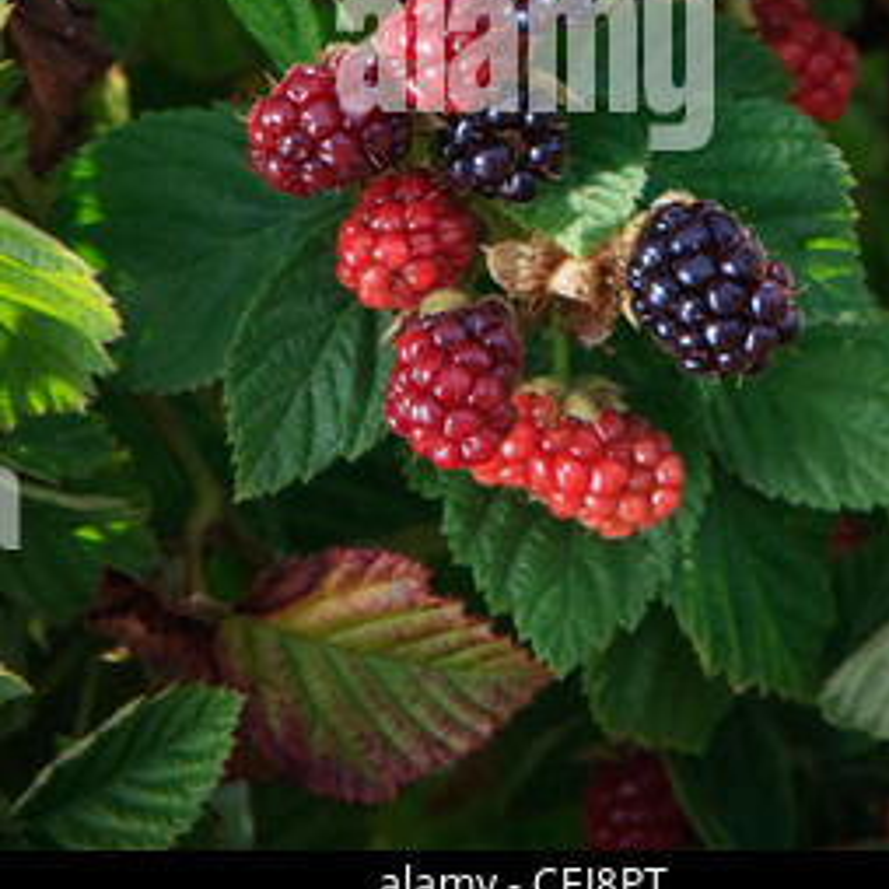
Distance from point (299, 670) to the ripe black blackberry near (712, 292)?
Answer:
Close to 0.097 metres.
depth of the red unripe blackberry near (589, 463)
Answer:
Roughly 0.370 metres.
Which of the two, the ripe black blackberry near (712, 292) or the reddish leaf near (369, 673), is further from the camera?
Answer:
Looks like the reddish leaf.
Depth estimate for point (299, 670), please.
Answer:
Maybe 0.408 metres.
